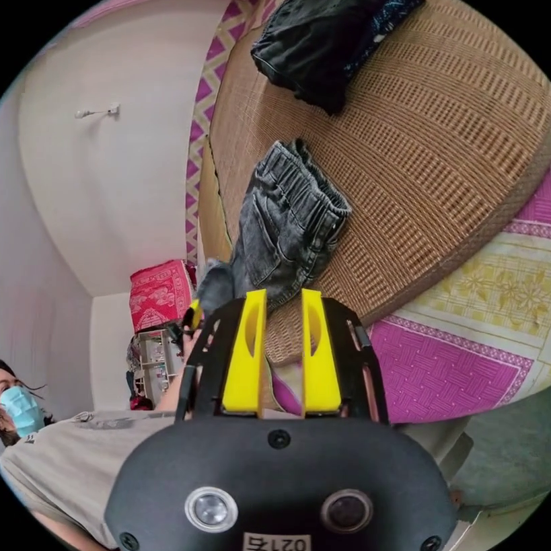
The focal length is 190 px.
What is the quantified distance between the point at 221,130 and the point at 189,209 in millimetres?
1446

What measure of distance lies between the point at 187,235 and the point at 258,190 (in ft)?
8.367

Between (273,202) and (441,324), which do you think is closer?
(441,324)

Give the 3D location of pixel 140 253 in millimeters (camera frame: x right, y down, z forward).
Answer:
(-2168, -387, 2674)

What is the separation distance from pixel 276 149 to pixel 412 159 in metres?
0.236

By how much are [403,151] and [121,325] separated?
13.625ft

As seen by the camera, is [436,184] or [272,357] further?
[272,357]

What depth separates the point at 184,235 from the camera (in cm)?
267.5

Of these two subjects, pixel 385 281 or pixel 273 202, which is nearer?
pixel 385 281

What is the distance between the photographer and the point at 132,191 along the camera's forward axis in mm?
1831

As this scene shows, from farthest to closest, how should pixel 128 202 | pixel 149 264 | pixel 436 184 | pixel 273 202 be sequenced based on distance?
pixel 149 264 → pixel 128 202 → pixel 273 202 → pixel 436 184

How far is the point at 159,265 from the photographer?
2.995m

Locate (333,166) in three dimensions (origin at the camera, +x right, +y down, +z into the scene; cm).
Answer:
(8.7, -17.2, 26.6)

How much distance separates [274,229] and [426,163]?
0.280 metres

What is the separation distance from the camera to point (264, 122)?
46.0cm

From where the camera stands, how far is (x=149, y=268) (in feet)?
9.687

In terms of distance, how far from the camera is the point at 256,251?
485 mm

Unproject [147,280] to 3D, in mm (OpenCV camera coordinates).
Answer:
(-2170, 37, 2859)

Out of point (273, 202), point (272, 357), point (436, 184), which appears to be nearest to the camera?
point (436, 184)

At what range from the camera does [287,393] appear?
46.0 centimetres

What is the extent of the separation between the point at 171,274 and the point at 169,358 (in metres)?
1.414

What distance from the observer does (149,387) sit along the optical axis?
2.436m

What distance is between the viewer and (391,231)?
0.197 meters
